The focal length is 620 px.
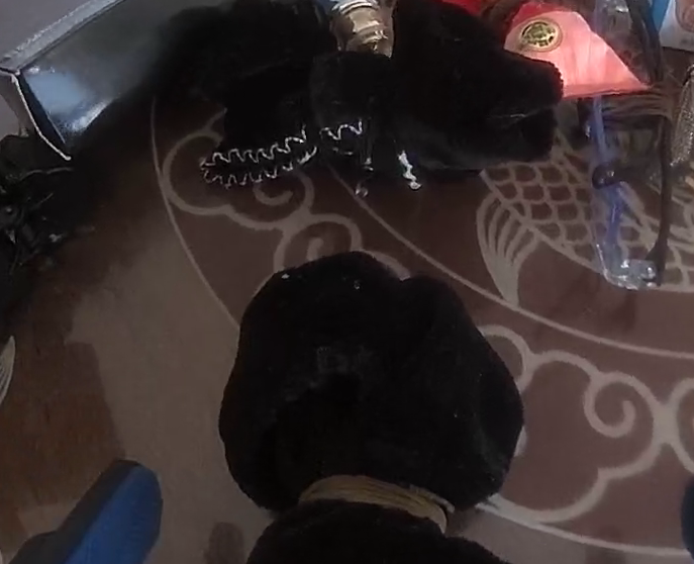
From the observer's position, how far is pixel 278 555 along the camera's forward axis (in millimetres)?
92

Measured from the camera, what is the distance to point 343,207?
0.557 feet

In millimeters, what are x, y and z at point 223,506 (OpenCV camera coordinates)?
(-28, 50, 130)

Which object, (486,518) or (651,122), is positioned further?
(651,122)

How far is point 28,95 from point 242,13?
0.208 feet

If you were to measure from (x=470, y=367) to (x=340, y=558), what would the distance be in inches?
1.87

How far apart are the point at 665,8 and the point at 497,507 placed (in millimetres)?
179

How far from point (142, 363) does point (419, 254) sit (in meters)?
0.08

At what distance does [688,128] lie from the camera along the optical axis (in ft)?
0.50

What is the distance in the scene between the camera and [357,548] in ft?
0.29

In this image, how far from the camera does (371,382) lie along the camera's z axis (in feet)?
0.38

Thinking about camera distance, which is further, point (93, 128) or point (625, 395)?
point (93, 128)

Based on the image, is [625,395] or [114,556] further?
[625,395]

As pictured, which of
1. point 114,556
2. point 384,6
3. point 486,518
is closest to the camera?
point 114,556

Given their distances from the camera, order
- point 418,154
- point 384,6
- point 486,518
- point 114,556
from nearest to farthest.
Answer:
1. point 114,556
2. point 486,518
3. point 418,154
4. point 384,6

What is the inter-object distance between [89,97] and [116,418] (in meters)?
0.09

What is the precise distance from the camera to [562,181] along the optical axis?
16.9 cm

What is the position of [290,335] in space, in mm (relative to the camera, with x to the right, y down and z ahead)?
(-12, 11, 125)

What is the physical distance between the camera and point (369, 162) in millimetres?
158

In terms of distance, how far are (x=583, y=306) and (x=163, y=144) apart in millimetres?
136

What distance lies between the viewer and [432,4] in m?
0.13

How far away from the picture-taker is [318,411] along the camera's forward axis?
11.7 centimetres

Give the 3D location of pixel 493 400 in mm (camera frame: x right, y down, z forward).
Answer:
(29, 24, 121)
